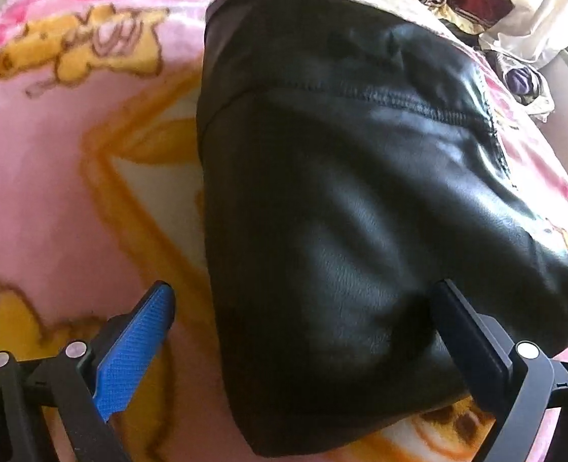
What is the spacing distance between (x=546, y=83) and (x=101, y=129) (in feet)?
6.136

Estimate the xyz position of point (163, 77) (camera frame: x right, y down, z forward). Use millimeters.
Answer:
(-109, -132, 237)

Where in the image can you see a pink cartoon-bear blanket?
(23,180)

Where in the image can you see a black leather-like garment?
(342, 190)

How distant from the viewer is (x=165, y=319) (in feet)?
0.335

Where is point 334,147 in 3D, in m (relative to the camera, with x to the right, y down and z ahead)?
(0.022, -0.036, 0.131)

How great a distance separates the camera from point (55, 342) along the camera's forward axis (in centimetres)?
12.5

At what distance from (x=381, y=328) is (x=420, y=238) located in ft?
0.138

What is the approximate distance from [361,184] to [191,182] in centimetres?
11.5

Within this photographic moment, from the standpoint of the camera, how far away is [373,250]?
0.118 m

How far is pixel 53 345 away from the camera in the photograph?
0.406 ft

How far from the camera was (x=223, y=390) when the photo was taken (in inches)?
5.52

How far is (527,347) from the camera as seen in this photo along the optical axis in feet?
0.206

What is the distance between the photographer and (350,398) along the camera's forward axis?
0.324 feet

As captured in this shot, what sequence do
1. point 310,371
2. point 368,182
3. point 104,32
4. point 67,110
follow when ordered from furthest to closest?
point 104,32
point 67,110
point 368,182
point 310,371

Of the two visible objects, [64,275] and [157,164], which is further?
[157,164]

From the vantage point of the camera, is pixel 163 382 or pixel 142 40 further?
pixel 142 40

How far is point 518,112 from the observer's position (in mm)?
488

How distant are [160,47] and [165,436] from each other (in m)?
0.320
